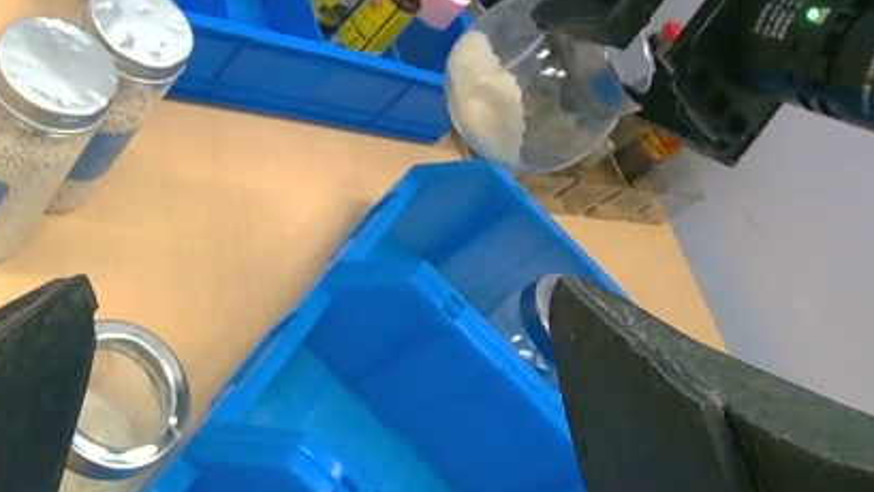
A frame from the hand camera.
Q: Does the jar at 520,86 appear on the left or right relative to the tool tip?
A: Right, no doubt.
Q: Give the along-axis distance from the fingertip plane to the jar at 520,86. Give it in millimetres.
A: 248 mm from the fingertips.
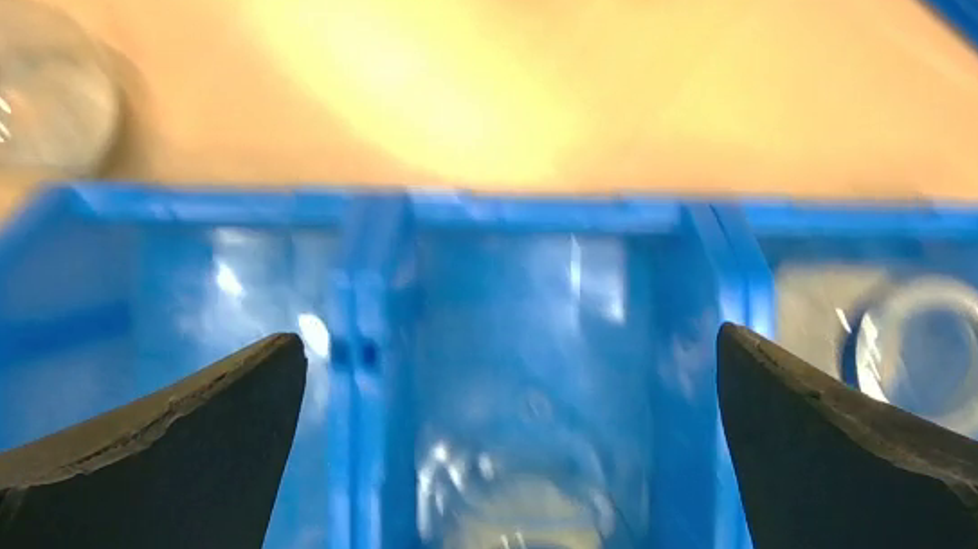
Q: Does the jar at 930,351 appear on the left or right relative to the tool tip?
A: Right, no doubt.
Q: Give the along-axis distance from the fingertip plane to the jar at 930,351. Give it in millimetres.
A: 74 mm from the fingertips.
